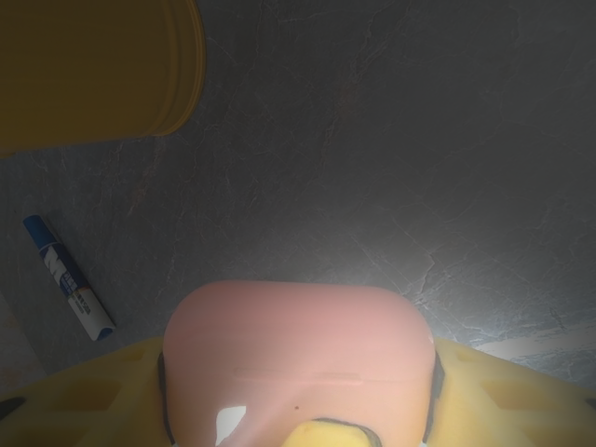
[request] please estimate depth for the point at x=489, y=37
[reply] From where the picture was taken, the point at x=489, y=37 is about 12 centimeters away.
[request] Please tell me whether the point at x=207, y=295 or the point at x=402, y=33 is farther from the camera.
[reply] As for the point at x=207, y=295 and the point at x=402, y=33, the farther away is the point at x=402, y=33.
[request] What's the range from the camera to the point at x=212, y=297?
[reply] The camera's distance to the point at x=212, y=297 comes out to 8 centimeters.
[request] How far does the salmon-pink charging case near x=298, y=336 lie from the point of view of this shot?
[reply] The z-distance from the camera to the salmon-pink charging case near x=298, y=336 is 7 centimeters.
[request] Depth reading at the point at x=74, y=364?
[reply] The camera sees the point at x=74, y=364 at a depth of 41 centimeters.
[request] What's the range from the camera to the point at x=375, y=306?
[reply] The depth of the point at x=375, y=306 is 8 centimeters.
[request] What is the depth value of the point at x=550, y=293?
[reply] Relative to the camera, the point at x=550, y=293 sits at a depth of 13 centimeters.
